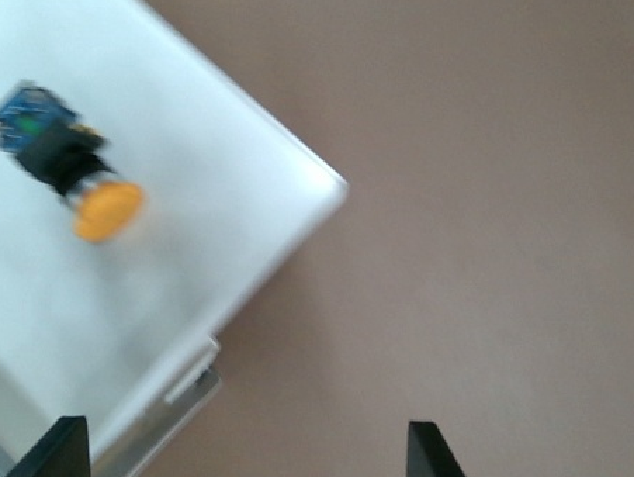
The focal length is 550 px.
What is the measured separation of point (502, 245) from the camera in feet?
1.55

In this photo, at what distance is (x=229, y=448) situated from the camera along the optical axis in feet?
1.59

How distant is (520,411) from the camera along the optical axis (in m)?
0.47

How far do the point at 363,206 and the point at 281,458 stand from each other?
234mm

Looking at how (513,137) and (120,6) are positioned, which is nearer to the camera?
(120,6)

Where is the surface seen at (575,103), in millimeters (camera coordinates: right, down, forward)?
(220, -115, 472)

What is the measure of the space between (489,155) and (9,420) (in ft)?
1.33

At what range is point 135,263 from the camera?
284 mm

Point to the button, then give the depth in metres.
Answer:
[66,163], 0.260 metres

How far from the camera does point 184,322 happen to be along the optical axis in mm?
281

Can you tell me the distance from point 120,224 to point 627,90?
0.43 m

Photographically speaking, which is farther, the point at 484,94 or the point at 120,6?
the point at 484,94

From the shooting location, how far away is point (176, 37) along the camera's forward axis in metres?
0.29

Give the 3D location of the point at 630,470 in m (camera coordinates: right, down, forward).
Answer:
(0.258, 0.192, 0.460)

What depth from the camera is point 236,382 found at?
0.49 m

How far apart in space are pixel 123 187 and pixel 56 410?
126mm

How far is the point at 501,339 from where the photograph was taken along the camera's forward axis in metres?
0.47
